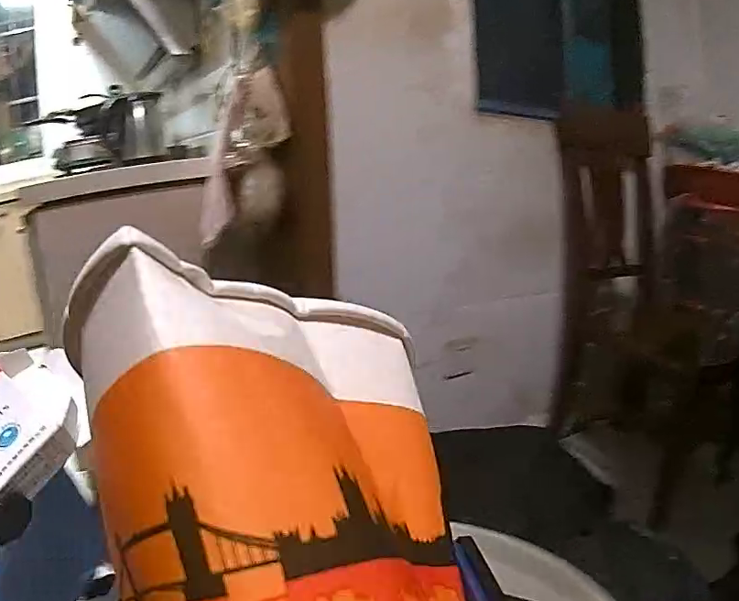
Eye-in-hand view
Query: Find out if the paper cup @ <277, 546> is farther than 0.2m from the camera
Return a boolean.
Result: false
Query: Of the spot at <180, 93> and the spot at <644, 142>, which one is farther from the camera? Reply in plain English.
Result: I think the spot at <180, 93>.
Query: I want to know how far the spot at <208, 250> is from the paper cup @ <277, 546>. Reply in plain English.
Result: It's about 1.24m.
